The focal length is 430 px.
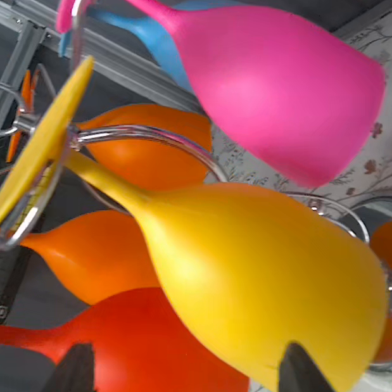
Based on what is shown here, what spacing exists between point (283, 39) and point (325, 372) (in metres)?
0.152

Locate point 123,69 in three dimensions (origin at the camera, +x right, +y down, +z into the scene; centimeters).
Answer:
(-14.1, -22.9, 78.4)

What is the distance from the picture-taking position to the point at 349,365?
17.8 centimetres

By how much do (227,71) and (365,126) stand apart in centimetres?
8.1

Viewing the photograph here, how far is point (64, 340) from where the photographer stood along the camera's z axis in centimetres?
28.2

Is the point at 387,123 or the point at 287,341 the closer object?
the point at 287,341

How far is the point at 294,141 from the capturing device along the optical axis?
0.236 meters

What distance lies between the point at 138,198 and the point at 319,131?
0.343ft

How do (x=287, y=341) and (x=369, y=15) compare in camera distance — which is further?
(x=369, y=15)

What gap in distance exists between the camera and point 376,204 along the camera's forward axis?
436mm

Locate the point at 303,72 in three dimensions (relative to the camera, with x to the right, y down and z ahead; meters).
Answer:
(0.058, -0.064, 0.224)

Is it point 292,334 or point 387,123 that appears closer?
point 292,334

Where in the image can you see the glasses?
(257,277)

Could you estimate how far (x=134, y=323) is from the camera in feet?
0.938

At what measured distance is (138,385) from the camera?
28.2cm

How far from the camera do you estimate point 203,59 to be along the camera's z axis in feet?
0.775

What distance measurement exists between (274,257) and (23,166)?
0.107 metres

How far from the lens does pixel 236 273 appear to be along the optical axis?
180 millimetres
